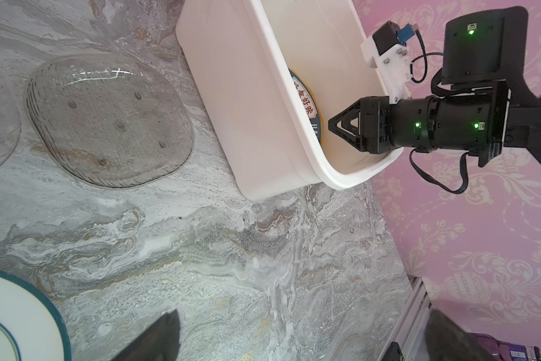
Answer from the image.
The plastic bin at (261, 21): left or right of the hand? Left.
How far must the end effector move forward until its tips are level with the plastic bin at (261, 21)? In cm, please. 20.9 centimetres.
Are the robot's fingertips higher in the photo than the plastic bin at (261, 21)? No.
